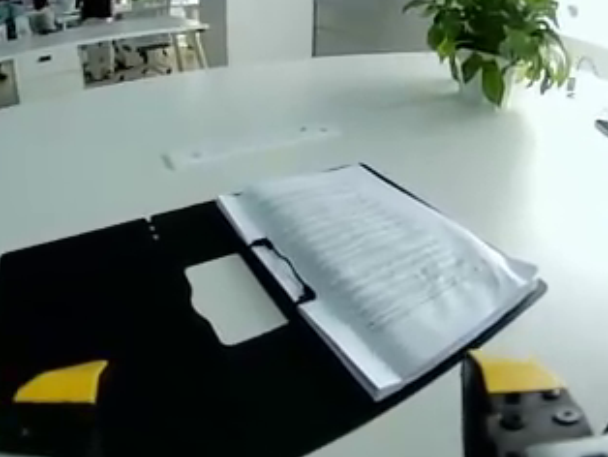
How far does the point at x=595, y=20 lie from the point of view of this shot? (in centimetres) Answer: 166.8 centimetres
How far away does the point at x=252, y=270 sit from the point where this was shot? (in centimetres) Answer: 38.4 centimetres
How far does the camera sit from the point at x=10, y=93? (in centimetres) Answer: 358.3 centimetres
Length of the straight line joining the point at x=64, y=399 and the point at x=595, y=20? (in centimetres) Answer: 264.0 centimetres
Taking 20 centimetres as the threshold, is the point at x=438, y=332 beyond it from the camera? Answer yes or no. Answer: yes
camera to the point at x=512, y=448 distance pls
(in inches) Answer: 2.4 inches
